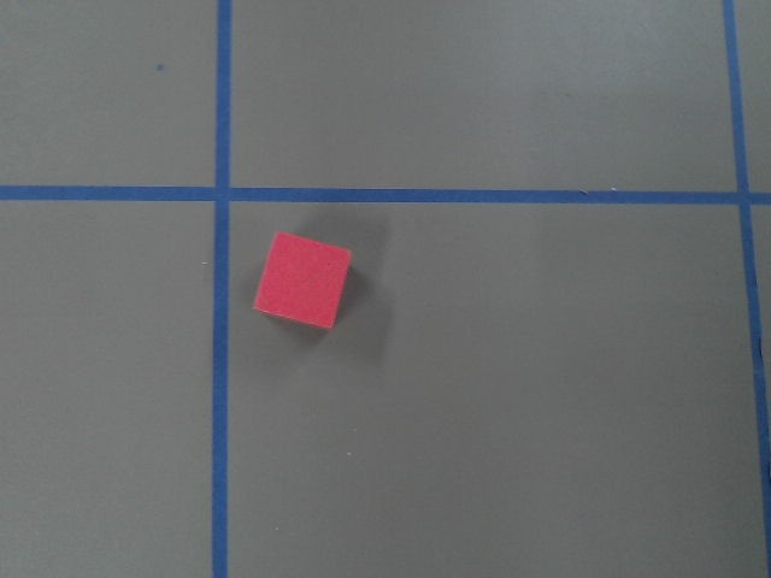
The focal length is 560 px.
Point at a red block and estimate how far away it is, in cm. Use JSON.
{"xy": [306, 270], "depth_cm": 34.7}
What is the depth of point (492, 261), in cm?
41.6
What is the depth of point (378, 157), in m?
0.411
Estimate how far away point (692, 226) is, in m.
0.437
